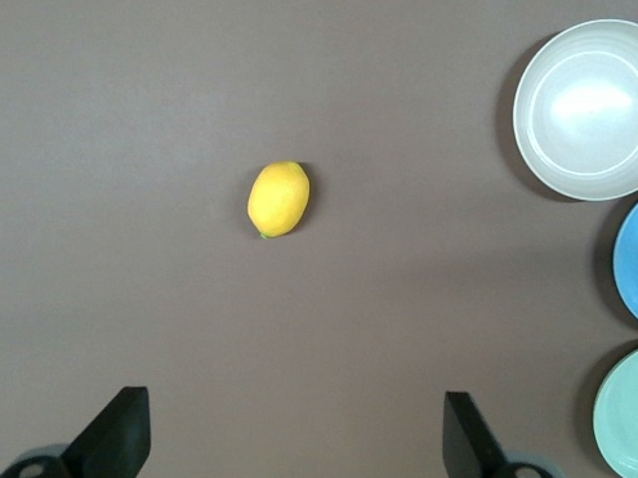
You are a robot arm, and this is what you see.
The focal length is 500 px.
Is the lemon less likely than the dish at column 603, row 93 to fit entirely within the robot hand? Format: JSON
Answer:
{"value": "no"}
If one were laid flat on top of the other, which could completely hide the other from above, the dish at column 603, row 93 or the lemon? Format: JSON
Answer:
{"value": "the dish"}
